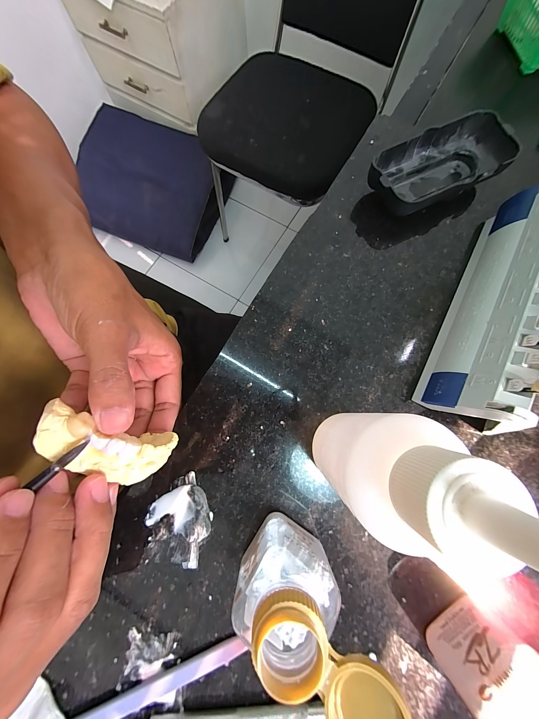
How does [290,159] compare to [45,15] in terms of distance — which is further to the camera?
[45,15]

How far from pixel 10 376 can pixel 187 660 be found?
230mm

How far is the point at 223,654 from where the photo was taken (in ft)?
0.472

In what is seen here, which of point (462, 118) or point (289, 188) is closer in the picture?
point (462, 118)

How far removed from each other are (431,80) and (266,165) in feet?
1.189

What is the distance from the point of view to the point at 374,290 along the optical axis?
0.635 ft

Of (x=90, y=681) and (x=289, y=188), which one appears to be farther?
(x=289, y=188)

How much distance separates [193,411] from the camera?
6.94 inches

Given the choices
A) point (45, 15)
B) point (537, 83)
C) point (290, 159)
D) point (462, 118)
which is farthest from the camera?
point (45, 15)

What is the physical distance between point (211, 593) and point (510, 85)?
2.259 feet

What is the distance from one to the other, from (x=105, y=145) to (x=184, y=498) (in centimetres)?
144.7

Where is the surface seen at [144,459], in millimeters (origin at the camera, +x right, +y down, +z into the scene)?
(-68, 55, 135)

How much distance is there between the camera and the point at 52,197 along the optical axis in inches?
6.46

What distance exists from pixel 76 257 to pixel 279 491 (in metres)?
0.188

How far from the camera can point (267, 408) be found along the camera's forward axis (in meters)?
0.176

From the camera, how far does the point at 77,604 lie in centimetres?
10.2

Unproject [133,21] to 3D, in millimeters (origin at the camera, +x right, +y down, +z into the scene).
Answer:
(-417, -1036, 753)

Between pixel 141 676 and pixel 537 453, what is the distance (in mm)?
286

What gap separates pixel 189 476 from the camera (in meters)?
0.167

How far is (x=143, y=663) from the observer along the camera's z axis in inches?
5.73

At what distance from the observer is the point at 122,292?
0.491ft

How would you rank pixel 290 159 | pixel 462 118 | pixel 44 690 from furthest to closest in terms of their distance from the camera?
pixel 290 159
pixel 462 118
pixel 44 690

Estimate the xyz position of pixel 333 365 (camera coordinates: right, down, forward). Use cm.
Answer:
(4.7, 0.4, 18.2)
